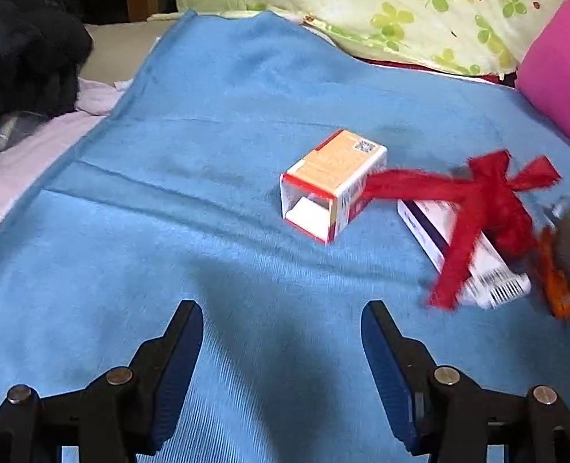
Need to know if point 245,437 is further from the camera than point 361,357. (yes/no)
no
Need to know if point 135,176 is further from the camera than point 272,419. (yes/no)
yes
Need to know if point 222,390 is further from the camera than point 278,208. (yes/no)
no
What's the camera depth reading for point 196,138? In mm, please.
360 millimetres
